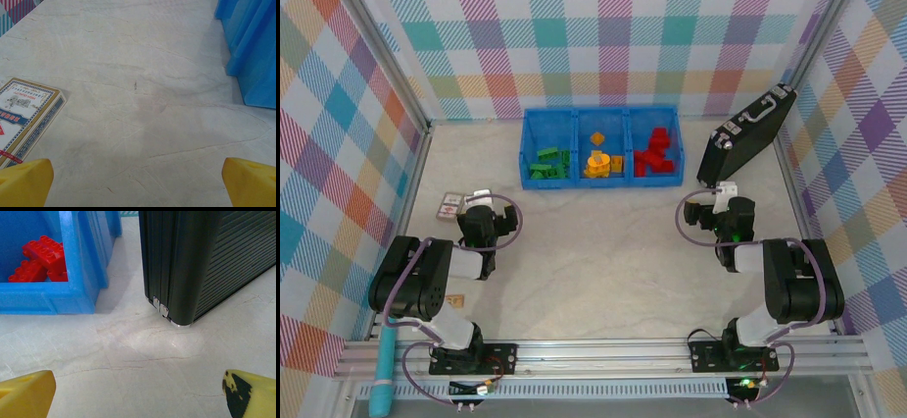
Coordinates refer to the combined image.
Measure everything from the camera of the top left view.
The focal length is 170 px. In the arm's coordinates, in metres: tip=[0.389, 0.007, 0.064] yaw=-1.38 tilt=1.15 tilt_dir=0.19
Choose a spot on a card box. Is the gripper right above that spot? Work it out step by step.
Card box: at (26, 116)
Going straight down, the gripper lands at: (136, 189)
Offset right in the image ≈ -0.096 m
Offset up in the image ≈ 0.054 m
Image right, in the arm's axes = (cos(yaw), sin(yaw)) = (cos(-1.38), sin(-1.38)) = (0.190, -0.982)
Image up, in the arm's axes = (-sin(yaw), cos(yaw)) = (0.982, 0.190)
Move = offset right · image right + offset up · image up = -0.096 · (0.190, -0.982) + 0.054 · (0.982, 0.190) = (0.035, 0.105) m
New position = tip + move = (0.389, 0.007) + (0.035, 0.105) = (0.424, 0.112) m
Length of the move = √(0.035² + 0.105²) = 0.111 m
Lined up (within 0.02 m)? 0.111 ≥ 0.02, so no
